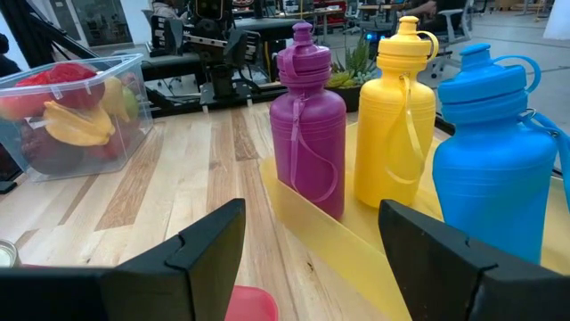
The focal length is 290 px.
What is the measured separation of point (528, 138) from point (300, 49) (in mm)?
169

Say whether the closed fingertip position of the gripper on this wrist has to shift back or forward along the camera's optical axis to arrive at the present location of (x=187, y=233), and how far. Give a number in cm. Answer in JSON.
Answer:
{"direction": "back", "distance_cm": 3.3}

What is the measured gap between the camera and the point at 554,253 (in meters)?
0.265

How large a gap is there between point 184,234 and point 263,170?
0.250m

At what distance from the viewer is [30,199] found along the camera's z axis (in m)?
0.422

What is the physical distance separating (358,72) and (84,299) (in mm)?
617

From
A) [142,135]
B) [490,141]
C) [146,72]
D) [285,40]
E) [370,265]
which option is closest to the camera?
[490,141]

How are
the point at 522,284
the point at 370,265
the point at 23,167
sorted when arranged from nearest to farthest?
the point at 522,284 < the point at 370,265 < the point at 23,167

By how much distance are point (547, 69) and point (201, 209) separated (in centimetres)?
495.9

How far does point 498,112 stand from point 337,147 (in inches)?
4.99

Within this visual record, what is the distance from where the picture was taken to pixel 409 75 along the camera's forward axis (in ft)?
0.877

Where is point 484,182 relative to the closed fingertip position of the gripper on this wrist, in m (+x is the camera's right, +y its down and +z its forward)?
(0.114, -0.006, 0.070)

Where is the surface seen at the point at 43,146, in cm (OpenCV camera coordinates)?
(-36.4, -2.4, 43.3)

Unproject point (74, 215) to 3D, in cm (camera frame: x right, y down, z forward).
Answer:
(-27.7, 6.9, 37.8)

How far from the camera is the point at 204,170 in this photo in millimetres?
455

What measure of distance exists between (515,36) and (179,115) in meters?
6.375

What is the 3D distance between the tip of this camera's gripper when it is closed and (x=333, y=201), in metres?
0.189

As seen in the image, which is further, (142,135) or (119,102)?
(142,135)

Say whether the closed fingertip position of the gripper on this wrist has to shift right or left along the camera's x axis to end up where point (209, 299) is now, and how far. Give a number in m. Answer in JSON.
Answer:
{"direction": "left", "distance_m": 0.029}

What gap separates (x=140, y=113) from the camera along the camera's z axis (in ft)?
1.859

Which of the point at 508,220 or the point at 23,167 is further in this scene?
the point at 23,167

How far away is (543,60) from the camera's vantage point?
399.0 centimetres

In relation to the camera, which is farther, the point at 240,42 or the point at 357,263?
the point at 240,42

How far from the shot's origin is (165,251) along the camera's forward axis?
6.6 cm

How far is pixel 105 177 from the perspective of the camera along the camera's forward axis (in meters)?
0.460

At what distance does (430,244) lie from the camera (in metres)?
0.074

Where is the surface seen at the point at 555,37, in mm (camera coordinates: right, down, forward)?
(4388, -2036, 4685)
